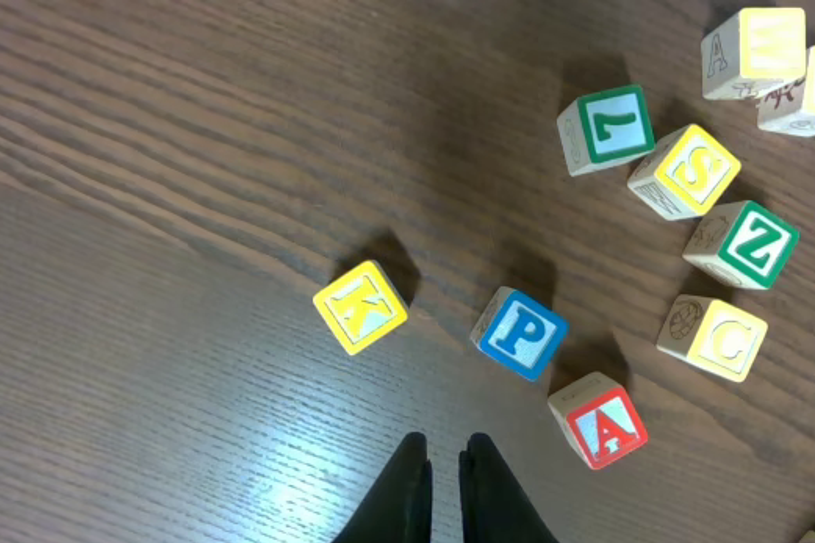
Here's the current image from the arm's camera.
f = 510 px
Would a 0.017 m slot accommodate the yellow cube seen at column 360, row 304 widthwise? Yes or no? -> No
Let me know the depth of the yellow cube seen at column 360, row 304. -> Its depth is about 0.214 m.
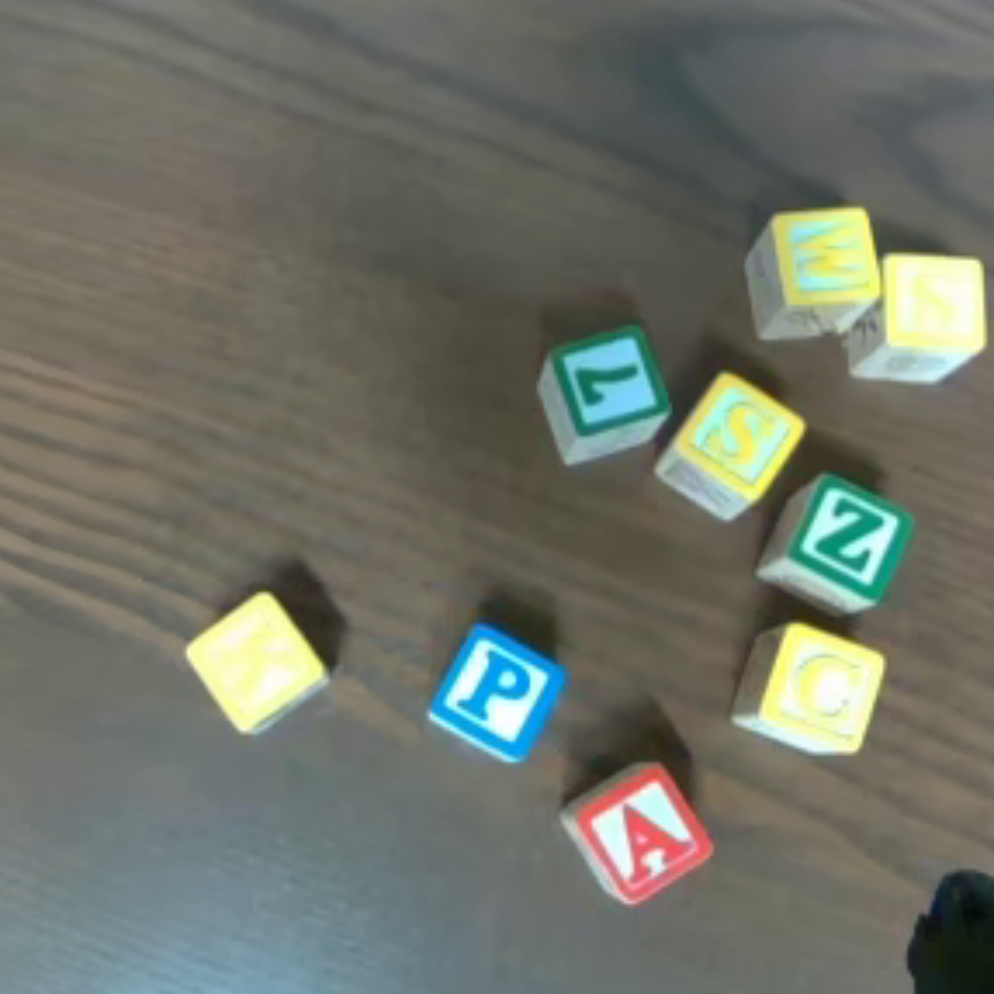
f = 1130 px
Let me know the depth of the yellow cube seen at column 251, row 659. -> Its depth is about 0.327 m.
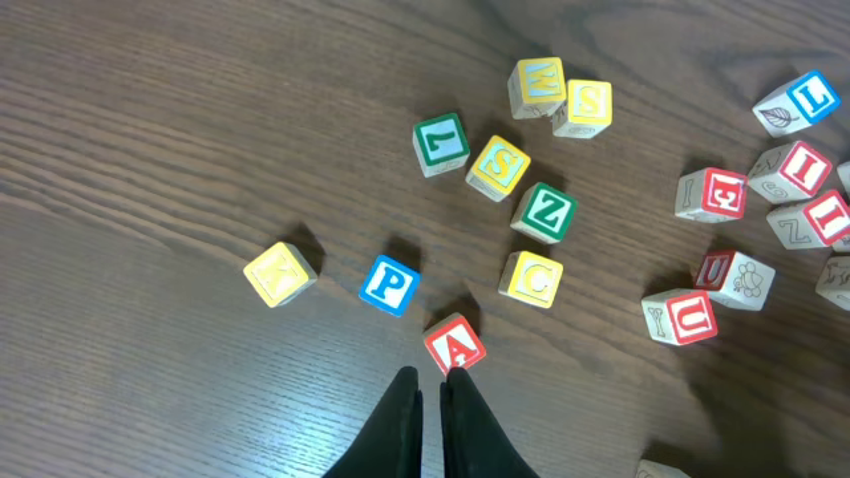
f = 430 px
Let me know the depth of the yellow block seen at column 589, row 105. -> Its depth is about 0.287 m.
